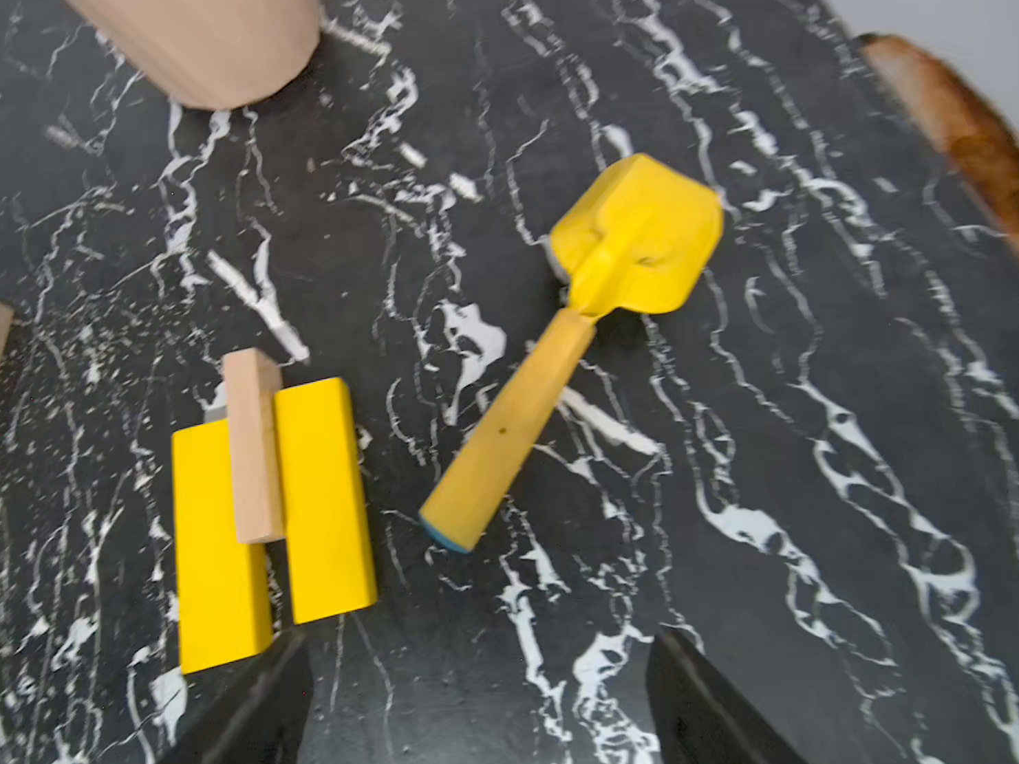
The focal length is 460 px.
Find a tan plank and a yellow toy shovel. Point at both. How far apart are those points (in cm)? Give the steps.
Tan plank: pixel (254, 450), depth ≈ 19.1 cm
Yellow toy shovel: pixel (555, 370), depth ≈ 18.8 cm
Gap across the image ≈ 12.7 cm
Depth gap = 19.1 - 18.8 = 0.3 cm
Distance = sqrt(gap across the image^2 + depth gap^2) = sqrt(12.7^2 + 0.3^2) = 12.7 cm
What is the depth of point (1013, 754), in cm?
16.9
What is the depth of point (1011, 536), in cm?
18.7
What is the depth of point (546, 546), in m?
0.20
